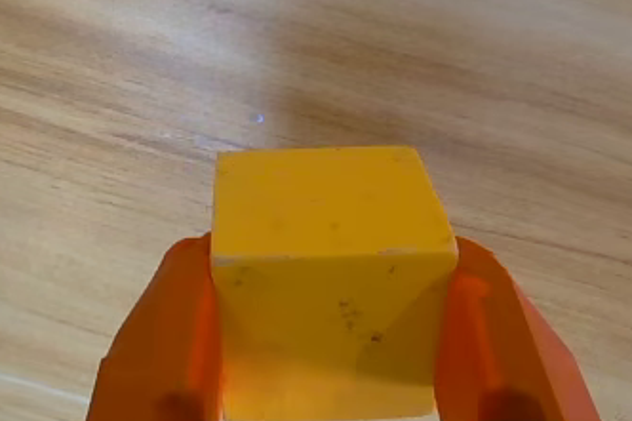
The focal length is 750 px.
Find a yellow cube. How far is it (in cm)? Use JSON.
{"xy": [330, 239], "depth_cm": 12.6}
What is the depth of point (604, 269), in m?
0.215
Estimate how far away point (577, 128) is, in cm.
19.7
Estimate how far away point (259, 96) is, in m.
0.199
